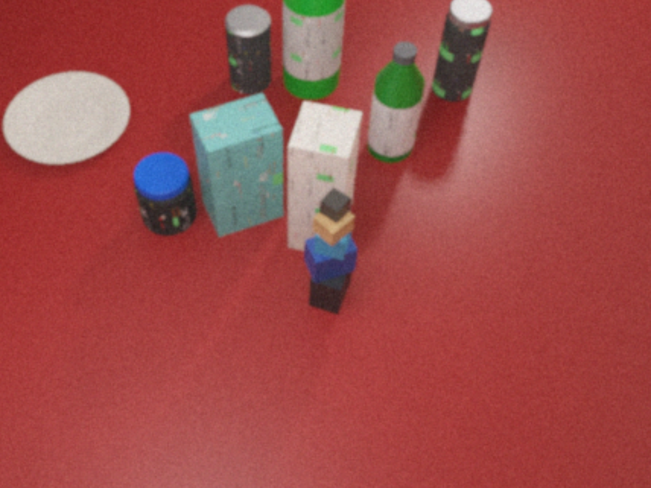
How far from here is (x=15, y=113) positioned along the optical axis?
113.2cm

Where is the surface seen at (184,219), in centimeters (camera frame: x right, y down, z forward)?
(-18.8, -3.2, 101.0)

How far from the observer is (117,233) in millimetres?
1029

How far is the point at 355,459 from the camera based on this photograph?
0.864 m

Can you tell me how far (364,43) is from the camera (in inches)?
49.71

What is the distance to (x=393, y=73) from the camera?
1.004 metres

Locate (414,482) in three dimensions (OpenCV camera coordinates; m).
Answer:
(0.099, 0.267, 0.852)

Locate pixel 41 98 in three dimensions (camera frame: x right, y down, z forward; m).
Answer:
(-0.439, -0.226, 1.157)

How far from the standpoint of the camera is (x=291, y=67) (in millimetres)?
1148

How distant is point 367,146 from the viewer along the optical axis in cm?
113.3

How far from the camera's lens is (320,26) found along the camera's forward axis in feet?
3.519

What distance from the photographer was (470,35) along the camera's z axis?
3.546 ft
